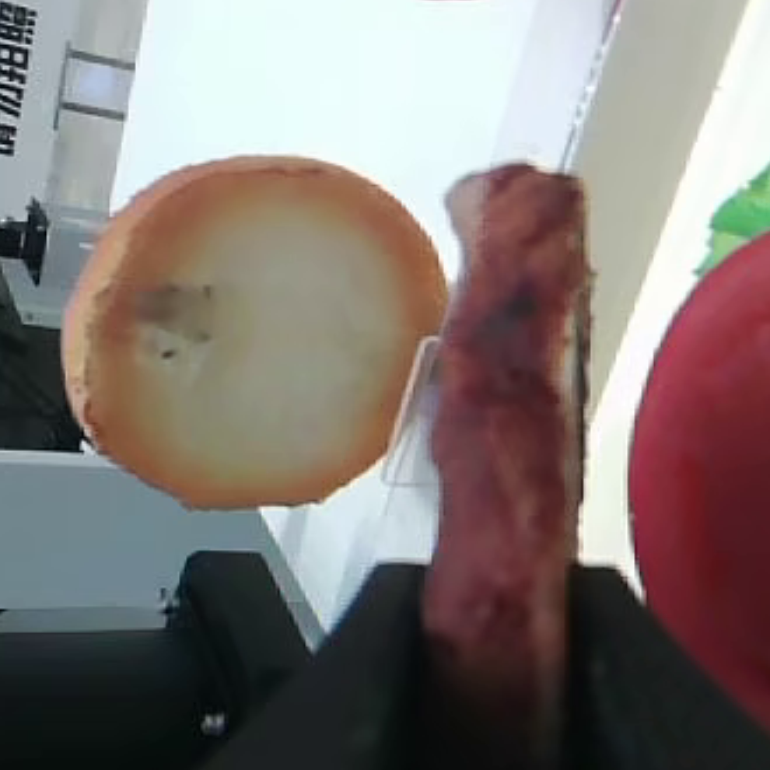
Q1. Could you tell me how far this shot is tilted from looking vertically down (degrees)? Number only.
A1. 64

